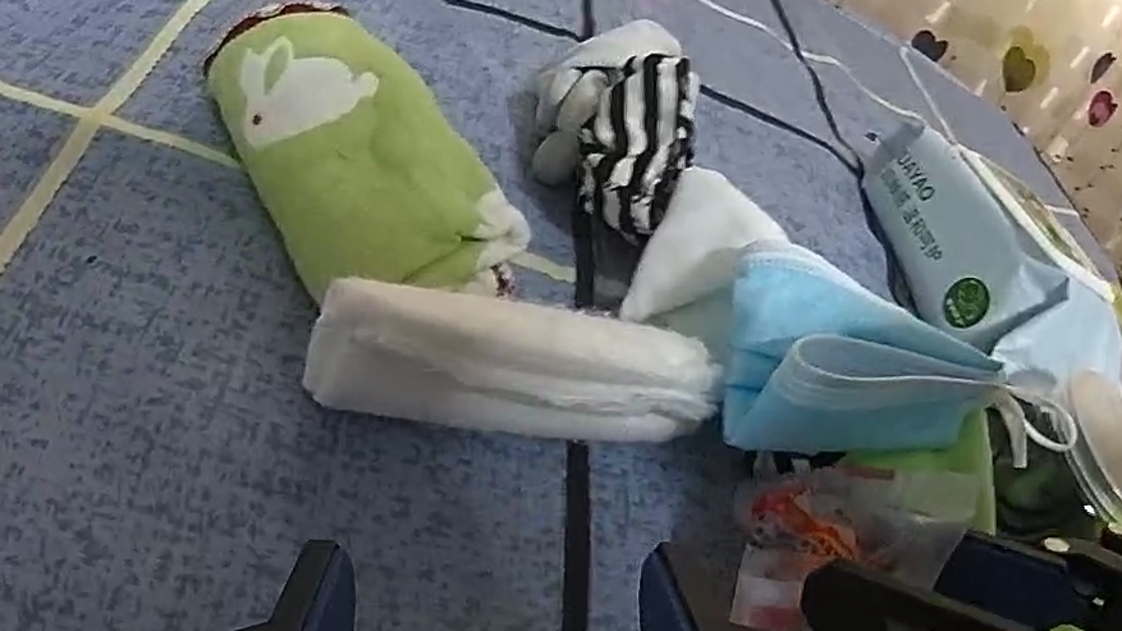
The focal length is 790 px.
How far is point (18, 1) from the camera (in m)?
0.234
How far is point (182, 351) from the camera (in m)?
0.181
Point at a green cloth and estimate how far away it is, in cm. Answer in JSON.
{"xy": [363, 175], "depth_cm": 20.1}
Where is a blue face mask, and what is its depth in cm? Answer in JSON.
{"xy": [825, 366], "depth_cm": 17.5}
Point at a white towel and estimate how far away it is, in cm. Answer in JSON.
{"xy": [392, 350], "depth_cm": 16.4}
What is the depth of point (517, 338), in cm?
17.4
